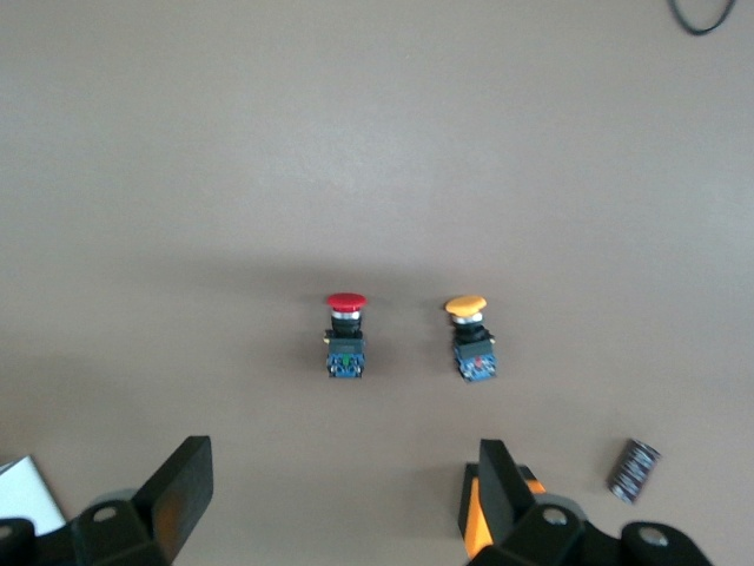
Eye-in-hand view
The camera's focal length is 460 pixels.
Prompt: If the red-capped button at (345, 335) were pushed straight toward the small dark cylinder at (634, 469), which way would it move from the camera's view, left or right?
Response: Right

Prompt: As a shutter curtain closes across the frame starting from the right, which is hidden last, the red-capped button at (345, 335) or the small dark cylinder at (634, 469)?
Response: The red-capped button

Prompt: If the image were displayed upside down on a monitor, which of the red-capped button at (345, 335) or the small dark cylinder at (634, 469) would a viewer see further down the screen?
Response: The red-capped button

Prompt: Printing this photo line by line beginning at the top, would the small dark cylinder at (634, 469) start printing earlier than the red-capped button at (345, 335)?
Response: No

